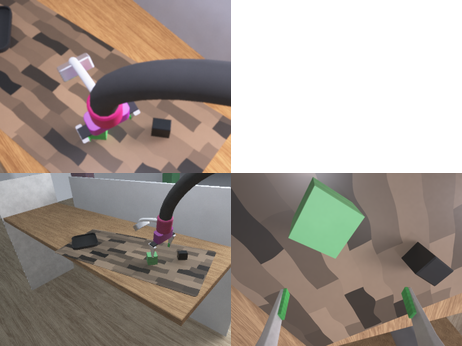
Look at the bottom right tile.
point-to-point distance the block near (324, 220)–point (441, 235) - 145 millimeters
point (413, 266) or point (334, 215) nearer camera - point (334, 215)
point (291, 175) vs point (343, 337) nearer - point (291, 175)
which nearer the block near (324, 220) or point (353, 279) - the block near (324, 220)
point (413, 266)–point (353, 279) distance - 70 millimeters
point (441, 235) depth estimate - 185 millimeters
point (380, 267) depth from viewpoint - 194 millimeters
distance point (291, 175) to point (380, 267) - 133 millimeters
